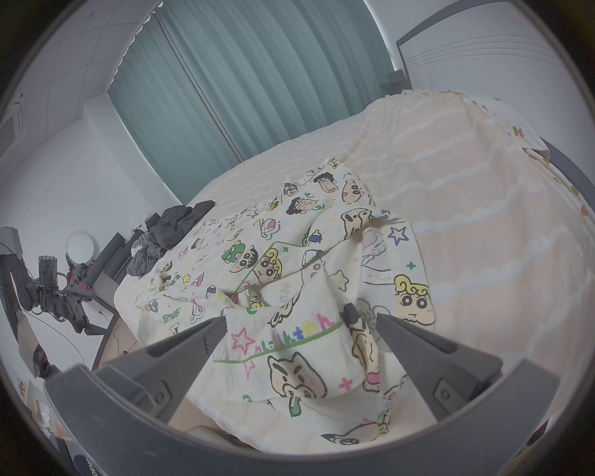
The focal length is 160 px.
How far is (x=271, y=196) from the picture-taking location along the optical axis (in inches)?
16.20

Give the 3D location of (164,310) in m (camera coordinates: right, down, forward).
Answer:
(-0.281, 0.153, 0.260)

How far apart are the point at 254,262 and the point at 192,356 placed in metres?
0.19

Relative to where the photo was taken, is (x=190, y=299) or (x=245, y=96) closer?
(x=190, y=299)

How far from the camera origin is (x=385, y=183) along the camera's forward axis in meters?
0.24

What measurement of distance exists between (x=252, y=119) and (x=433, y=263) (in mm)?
1816

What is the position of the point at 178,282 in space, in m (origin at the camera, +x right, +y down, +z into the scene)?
(-0.269, 0.100, 0.304)

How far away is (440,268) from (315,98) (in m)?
1.62

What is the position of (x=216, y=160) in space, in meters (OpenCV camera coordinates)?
(-0.995, -0.956, 1.734)

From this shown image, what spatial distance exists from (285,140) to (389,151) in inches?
57.67

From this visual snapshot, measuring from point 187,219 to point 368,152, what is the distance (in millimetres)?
707

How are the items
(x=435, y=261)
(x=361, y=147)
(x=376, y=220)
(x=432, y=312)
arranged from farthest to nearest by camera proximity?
(x=361, y=147) > (x=376, y=220) > (x=435, y=261) > (x=432, y=312)

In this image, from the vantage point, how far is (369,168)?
0.30 meters

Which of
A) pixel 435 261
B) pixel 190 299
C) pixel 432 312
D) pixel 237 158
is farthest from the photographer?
pixel 237 158

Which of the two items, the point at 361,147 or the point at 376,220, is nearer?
the point at 376,220

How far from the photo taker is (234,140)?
60.47 inches

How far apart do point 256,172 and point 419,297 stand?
0.83 meters

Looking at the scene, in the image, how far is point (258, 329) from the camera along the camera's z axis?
135 mm

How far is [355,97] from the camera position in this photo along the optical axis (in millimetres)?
1089

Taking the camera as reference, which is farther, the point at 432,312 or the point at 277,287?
the point at 277,287

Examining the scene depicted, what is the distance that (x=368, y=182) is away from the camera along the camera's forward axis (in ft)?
0.87

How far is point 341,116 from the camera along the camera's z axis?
3.993 feet

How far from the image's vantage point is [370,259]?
153 mm
